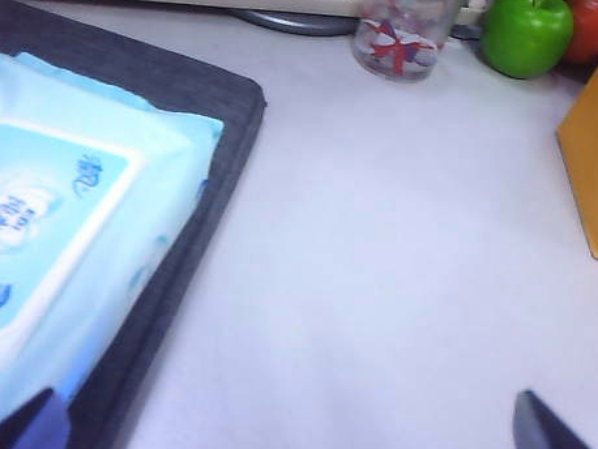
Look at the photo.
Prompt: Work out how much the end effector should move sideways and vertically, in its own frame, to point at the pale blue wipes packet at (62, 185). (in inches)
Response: left: 4.0 and down: 1.7

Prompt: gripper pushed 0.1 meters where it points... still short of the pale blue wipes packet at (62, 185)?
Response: Yes

